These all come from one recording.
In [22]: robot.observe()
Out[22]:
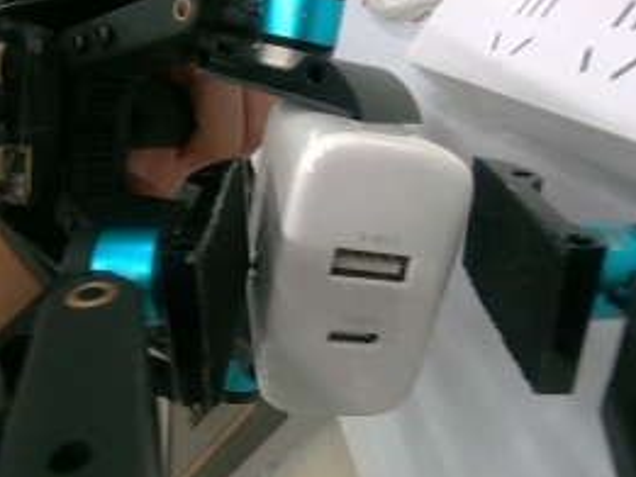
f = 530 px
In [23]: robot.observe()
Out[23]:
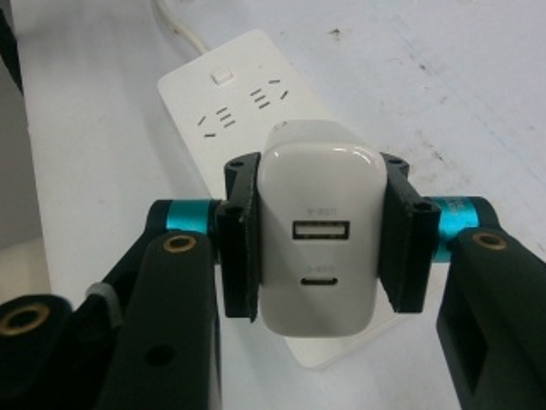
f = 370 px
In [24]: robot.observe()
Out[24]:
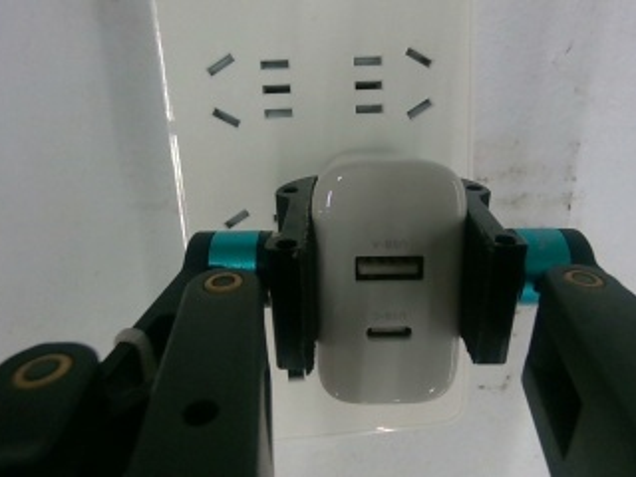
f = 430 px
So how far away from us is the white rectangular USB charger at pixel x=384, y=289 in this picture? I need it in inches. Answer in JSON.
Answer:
{"value_in": 3.8}
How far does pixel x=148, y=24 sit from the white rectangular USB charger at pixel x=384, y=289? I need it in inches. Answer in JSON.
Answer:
{"value_in": 4.5}
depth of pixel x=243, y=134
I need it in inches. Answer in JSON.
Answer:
{"value_in": 4.7}
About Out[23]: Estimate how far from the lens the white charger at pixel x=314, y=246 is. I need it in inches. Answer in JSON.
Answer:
{"value_in": 3.9}
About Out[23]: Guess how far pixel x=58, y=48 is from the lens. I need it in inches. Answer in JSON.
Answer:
{"value_in": 13.5}
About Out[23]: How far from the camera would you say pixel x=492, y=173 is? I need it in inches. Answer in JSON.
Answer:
{"value_in": 8.7}
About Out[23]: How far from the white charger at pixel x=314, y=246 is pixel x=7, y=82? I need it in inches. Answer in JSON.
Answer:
{"value_in": 64.4}
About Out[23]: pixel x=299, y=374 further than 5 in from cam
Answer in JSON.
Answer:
{"value": true}
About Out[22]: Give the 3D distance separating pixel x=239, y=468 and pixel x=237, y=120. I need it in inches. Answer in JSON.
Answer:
{"value_in": 54.6}
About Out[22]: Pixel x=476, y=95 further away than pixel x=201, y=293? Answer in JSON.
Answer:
{"value": true}
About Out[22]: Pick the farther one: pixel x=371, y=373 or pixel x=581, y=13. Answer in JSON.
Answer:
{"value": "pixel x=581, y=13"}
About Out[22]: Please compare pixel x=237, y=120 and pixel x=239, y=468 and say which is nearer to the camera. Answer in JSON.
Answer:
{"value": "pixel x=237, y=120"}
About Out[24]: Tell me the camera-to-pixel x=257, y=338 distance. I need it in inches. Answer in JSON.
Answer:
{"value_in": 2.5}
